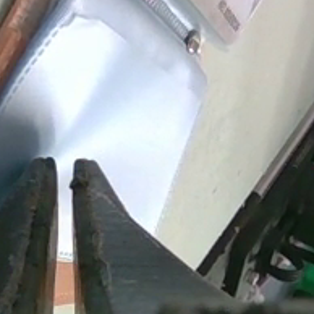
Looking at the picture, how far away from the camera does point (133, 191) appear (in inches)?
7.81

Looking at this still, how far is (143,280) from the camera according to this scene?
8.4 centimetres

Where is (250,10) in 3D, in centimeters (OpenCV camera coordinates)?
(2.6, -4.3, 20.3)

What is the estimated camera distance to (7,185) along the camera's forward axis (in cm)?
14.1

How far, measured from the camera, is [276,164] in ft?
1.42

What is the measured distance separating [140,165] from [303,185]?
0.986 ft

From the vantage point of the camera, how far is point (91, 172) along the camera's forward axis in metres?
0.13

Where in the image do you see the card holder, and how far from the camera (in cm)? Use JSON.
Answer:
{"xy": [26, 28], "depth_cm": 12.8}

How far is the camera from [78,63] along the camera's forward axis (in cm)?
14.1

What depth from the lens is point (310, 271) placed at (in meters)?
0.49

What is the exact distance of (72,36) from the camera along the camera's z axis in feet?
0.44

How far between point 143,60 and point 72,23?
36 mm

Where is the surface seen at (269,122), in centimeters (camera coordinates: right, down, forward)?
(5.7, -1.9, 37.4)
